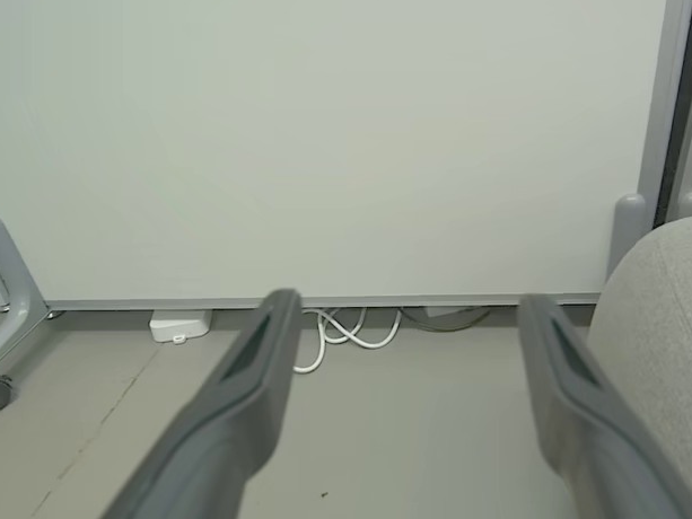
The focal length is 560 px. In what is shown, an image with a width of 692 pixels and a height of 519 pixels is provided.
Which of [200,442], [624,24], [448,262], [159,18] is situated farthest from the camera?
[448,262]

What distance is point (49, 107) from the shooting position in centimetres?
78.3

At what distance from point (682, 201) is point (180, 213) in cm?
69.6

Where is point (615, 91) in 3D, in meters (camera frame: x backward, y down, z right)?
(-0.628, -0.201, 0.319)

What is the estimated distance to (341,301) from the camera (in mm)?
870

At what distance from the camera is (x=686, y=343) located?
12.80 inches

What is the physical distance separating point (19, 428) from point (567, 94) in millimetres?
876

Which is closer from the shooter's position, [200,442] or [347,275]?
[200,442]

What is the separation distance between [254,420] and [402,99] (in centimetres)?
64.6

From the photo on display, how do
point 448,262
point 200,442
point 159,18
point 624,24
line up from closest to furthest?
point 200,442, point 624,24, point 159,18, point 448,262

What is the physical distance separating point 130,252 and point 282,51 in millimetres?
406

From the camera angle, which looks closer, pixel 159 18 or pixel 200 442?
pixel 200 442

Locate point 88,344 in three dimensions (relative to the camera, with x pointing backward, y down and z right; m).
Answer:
(-0.991, 0.146, -0.437)

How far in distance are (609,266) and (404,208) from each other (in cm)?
30.6

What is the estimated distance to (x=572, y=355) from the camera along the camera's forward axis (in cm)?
8.6

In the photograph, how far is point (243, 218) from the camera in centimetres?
82.0

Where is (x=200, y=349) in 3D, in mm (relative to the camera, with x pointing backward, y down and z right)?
(-932, 147, -236)

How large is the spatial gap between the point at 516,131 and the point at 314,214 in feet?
0.981

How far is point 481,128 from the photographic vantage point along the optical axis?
684mm

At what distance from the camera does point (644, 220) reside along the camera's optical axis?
0.704 m

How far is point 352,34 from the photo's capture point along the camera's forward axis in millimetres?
657

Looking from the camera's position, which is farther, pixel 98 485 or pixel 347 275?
pixel 347 275

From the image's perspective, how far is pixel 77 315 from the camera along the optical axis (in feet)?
3.522
